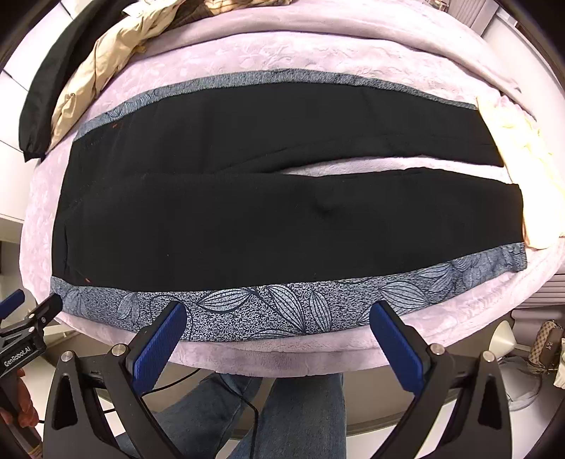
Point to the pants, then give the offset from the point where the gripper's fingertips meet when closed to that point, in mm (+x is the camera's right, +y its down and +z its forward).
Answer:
[265, 226], offset (-13, -51, 70)

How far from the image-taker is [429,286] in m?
0.19

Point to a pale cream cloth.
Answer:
(512, 141)

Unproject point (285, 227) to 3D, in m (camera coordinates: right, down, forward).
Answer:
(0.007, -0.013, 0.199)

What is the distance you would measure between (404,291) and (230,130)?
256mm

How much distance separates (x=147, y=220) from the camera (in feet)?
0.65

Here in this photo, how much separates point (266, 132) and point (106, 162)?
0.23m

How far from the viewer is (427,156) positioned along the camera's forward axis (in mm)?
216

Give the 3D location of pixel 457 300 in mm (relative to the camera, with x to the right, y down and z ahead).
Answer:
(215, 71, 187)

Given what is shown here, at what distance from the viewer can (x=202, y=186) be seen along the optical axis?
204 mm

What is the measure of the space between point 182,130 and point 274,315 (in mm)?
236

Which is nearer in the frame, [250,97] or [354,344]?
[354,344]

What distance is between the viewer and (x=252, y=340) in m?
0.19

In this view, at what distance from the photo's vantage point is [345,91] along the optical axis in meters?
0.23

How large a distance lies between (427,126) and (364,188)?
0.16 metres

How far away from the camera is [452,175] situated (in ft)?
0.67

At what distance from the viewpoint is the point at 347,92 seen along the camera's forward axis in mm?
229
